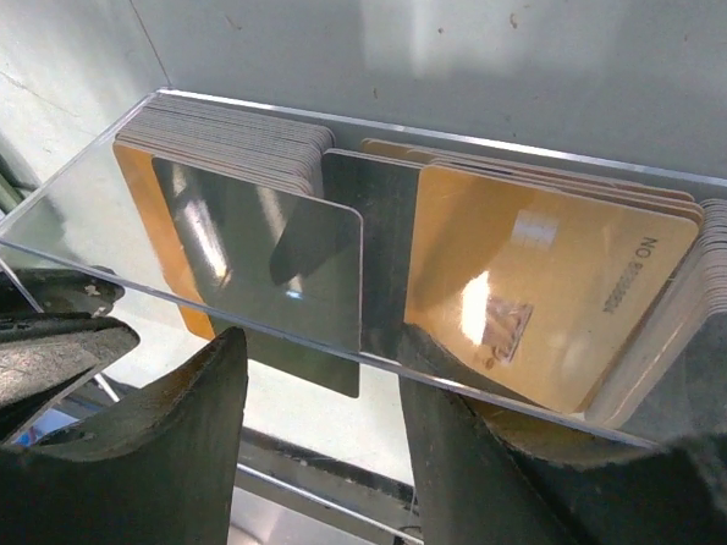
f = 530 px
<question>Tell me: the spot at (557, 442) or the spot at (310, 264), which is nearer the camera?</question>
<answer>spot at (557, 442)</answer>
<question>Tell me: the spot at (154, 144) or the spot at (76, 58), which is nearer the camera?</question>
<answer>spot at (154, 144)</answer>
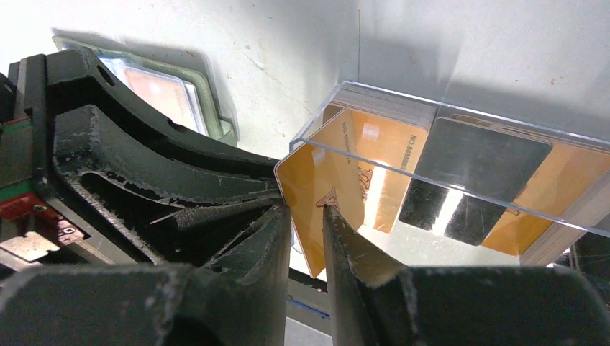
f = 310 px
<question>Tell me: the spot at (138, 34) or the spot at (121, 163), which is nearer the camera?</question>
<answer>spot at (121, 163)</answer>
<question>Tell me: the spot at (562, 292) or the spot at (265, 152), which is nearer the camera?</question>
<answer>spot at (562, 292)</answer>
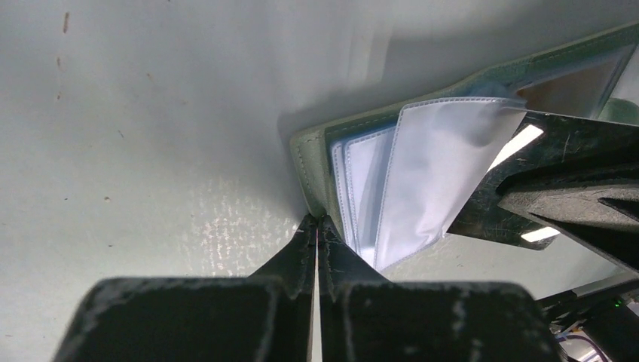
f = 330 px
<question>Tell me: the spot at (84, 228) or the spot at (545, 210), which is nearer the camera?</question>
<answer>spot at (84, 228)</answer>
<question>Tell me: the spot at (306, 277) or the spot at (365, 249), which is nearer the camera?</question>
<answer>spot at (306, 277)</answer>
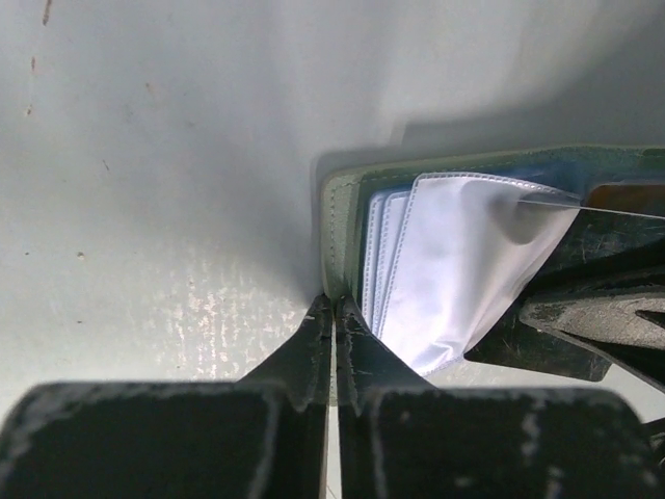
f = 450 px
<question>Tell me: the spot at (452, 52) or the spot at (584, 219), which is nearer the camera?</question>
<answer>spot at (452, 52)</answer>
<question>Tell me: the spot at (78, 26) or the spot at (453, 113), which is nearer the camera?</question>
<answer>spot at (78, 26)</answer>
